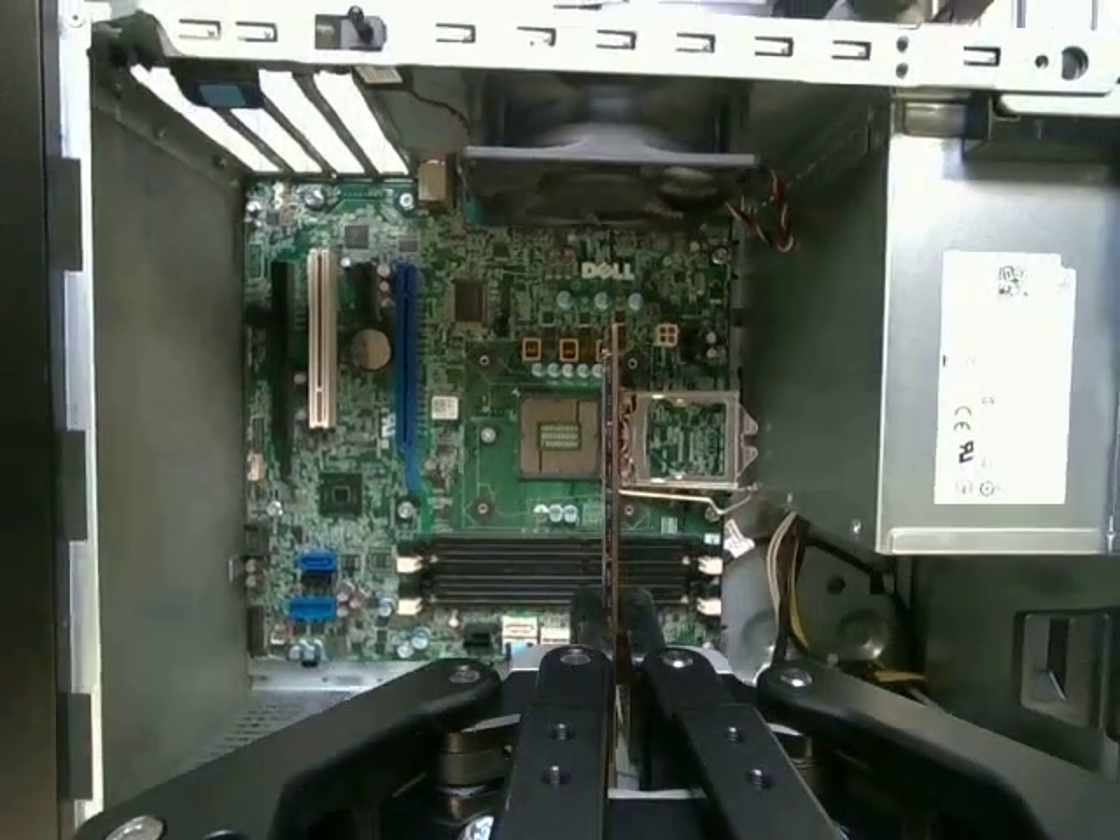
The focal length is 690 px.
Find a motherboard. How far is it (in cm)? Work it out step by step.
Pixel: (426, 420)
Endpoints: (247, 421), (739, 426)
Size in the image = √((739 − 247)² + (426 − 421)²) = 492 px
Actual size ≈ 24.5 cm
Distance = focal length × actual size / size in the image = 690 × 24.5 / 492 = 34.4 cm
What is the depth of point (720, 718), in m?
0.093
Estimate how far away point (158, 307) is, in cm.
27.4
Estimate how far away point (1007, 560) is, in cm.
28.8
